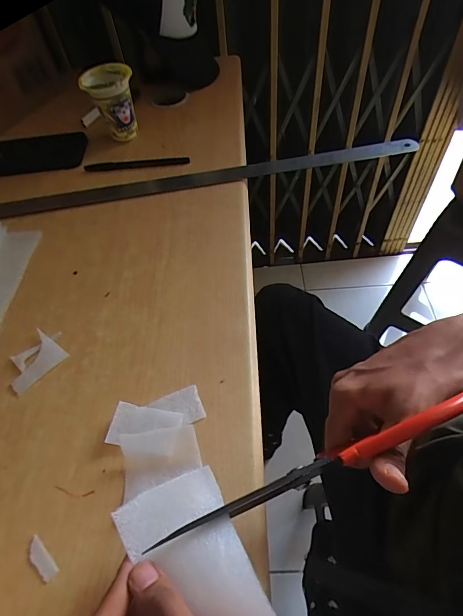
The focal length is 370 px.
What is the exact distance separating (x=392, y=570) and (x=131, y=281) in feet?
1.291

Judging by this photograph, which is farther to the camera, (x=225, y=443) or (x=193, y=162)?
(x=193, y=162)

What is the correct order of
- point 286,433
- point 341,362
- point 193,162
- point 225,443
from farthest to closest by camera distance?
point 286,433 → point 341,362 → point 193,162 → point 225,443

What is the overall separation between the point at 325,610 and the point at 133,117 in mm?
757

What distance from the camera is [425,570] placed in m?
0.335

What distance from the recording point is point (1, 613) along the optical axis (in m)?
0.245

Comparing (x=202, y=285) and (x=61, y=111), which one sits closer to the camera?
(x=202, y=285)

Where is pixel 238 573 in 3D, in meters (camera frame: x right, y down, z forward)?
(0.004, 0.143, 0.201)

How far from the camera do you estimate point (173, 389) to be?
325mm

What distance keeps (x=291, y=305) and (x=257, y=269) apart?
0.690m

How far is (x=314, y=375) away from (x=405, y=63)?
2.589 feet

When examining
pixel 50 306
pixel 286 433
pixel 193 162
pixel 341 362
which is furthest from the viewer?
pixel 286 433

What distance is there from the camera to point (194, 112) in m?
0.564

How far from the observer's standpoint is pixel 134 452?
0.291 m

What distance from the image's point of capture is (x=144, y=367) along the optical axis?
339 millimetres

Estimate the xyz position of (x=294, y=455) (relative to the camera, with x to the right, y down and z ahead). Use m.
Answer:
(0.158, 0.373, 0.941)

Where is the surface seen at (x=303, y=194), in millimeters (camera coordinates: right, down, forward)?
(218, -346, 1138)

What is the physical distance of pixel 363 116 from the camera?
0.993 m

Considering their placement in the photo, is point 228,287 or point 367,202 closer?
point 228,287

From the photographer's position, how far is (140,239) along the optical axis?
0.433 meters

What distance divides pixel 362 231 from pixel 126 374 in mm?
1166

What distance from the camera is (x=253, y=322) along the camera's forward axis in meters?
0.362

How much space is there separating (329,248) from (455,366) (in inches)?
45.18
